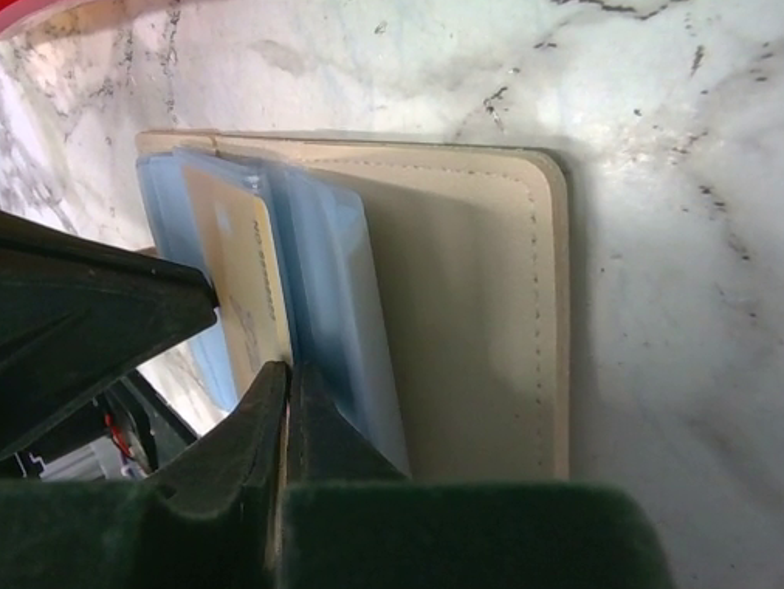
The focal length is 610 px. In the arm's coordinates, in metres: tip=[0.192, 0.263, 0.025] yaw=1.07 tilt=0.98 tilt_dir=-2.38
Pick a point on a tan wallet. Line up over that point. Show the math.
Tan wallet: at (470, 306)
Going straight down, the gripper lands at: (333, 354)
Offset right in the image ≈ 0.041 m
Offset up in the image ≈ 0.042 m
Image right, in the arm's axes = (cos(yaw), sin(yaw)) = (cos(1.07), sin(1.07)) = (0.480, 0.877)
Image up, in the arm's axes = (-sin(yaw), cos(yaw)) = (-0.877, 0.480)
Move = offset right * image right + offset up * image up = 0.041 * (0.480, 0.877) + 0.042 * (-0.877, 0.480) = (-0.017, 0.056) m
Target = tip + move = (0.192, 0.263) + (-0.017, 0.056) = (0.175, 0.319) m
Distance to move = sqrt((-0.017)^2 + 0.056^2) = 0.059 m
Lined up to begin with (within 0.02 m)? 0.059 >= 0.02, so no
